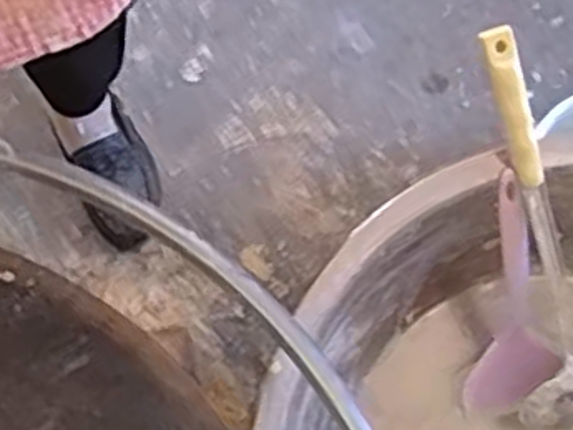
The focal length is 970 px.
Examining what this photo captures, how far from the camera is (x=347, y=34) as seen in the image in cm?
124.8

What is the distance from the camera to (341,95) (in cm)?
122.1

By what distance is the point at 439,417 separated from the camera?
90.7cm

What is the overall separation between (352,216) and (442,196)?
395 mm

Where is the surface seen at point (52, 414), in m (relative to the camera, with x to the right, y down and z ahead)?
(-0.126, 0.108, 0.540)

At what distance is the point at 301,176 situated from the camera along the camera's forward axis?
1181mm

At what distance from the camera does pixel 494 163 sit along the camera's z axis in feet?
2.537

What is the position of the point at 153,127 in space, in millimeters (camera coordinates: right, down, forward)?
(-159, -107, 1202)

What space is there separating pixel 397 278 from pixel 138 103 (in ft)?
1.636

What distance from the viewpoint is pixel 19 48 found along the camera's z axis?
2.567 feet

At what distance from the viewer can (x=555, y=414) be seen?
0.810m

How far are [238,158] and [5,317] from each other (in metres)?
0.650

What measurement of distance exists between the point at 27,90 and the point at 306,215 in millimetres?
367

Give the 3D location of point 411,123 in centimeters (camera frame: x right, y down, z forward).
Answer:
(15.5, -11.3, 120.0)

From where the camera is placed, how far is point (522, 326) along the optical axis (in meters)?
0.852

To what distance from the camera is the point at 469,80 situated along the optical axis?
121.9 centimetres
